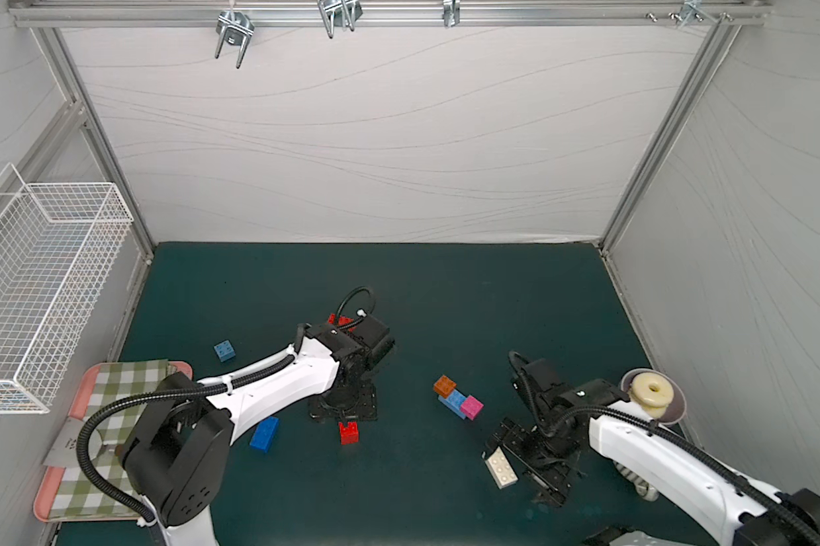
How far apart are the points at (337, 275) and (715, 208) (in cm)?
77.4
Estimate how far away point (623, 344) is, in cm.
109.0
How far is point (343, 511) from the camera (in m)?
0.83
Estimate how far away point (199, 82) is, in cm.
93.9
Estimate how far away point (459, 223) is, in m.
1.23
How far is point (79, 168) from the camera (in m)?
0.98
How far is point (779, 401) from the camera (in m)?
0.77
